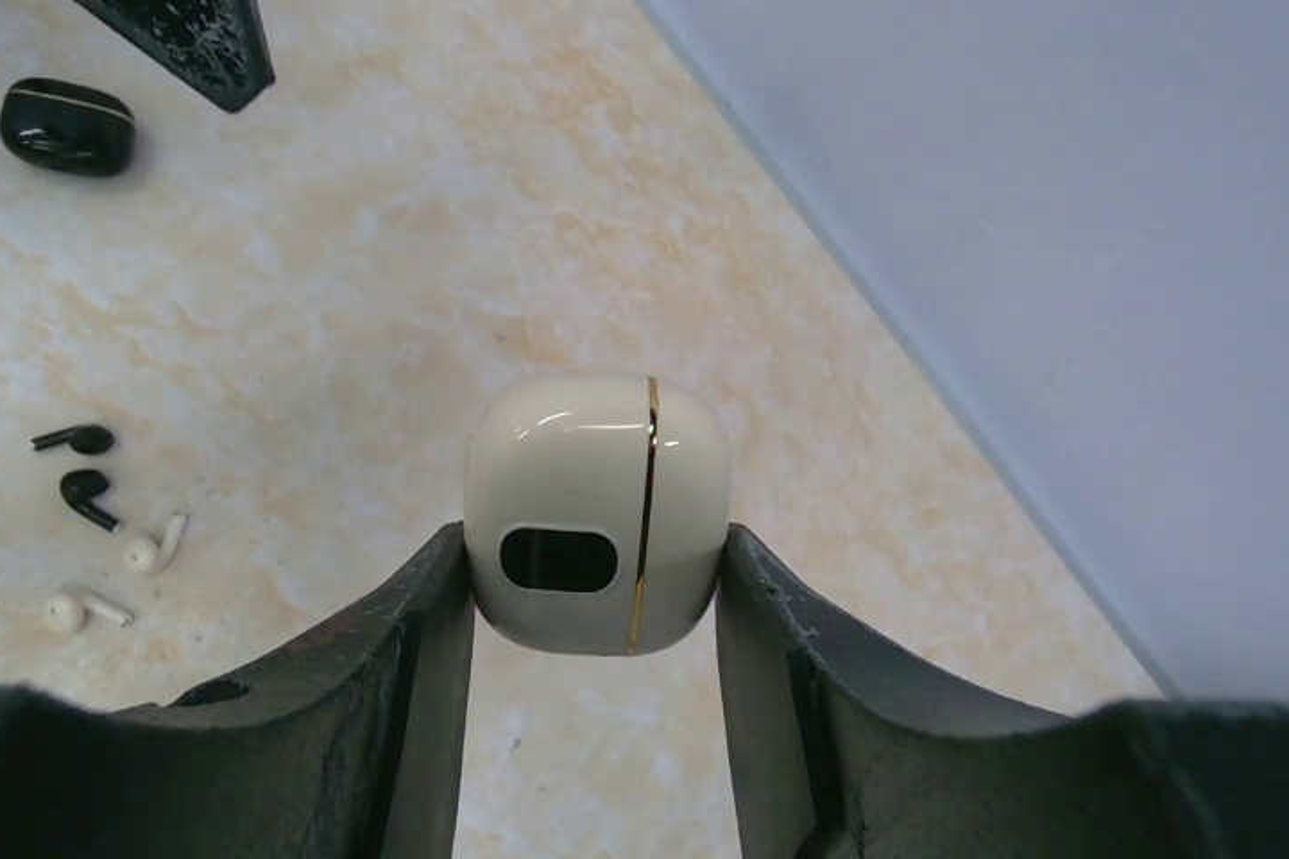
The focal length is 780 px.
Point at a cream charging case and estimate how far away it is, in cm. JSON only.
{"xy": [597, 487], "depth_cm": 11.8}
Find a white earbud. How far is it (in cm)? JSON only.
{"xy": [149, 555], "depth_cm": 34.0}
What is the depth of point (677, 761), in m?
0.422
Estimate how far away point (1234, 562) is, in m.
0.537
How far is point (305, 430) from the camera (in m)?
0.392
